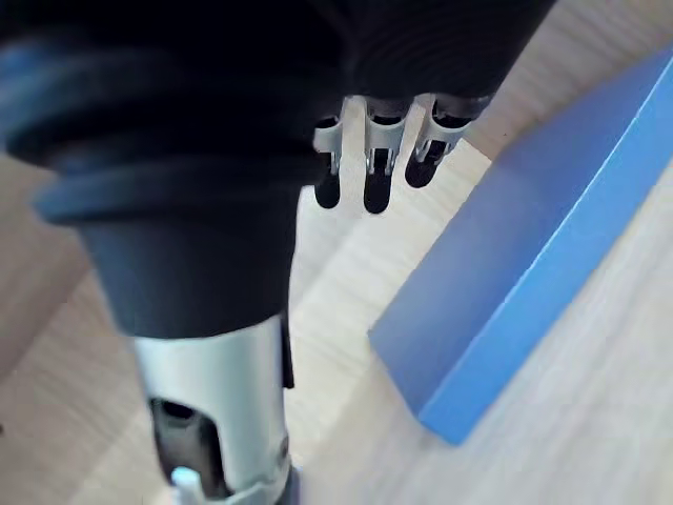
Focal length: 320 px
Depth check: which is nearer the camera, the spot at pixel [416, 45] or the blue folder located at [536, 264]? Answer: The spot at pixel [416, 45]
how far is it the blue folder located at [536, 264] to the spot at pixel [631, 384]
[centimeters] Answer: Approximately 9.0 centimeters
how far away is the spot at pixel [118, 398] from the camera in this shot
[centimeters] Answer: Approximately 39.8 centimeters
